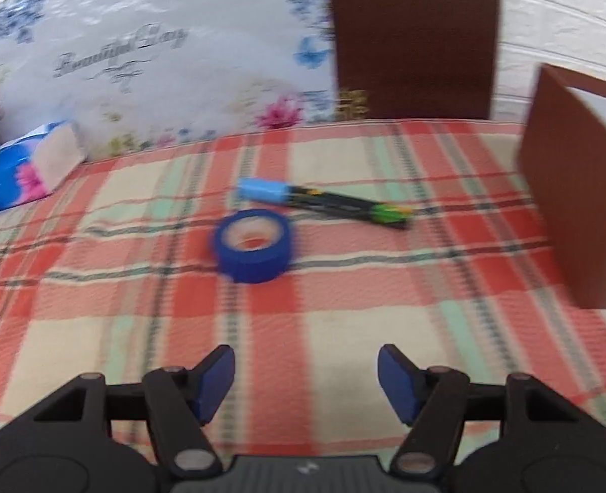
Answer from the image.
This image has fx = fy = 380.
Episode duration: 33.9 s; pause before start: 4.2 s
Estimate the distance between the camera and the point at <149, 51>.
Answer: It's 36.1cm away.
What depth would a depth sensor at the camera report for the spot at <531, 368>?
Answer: Maybe 17.9cm.
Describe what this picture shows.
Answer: A gripper with two blue-padded fingers faces a plaid-covered table holding a roll of blue tape and a dark pen-like object with a light blue end, with a floral-printed item and brown objects around the edges.
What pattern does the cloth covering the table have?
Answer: Plaid
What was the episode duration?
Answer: The episode duration was 33.9 s.
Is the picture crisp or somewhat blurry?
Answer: Somewhat blurry
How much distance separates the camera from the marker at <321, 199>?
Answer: Looks like 28.9cm.
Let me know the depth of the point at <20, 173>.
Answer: The camera is 33.4cm from the point at <20, 173>.
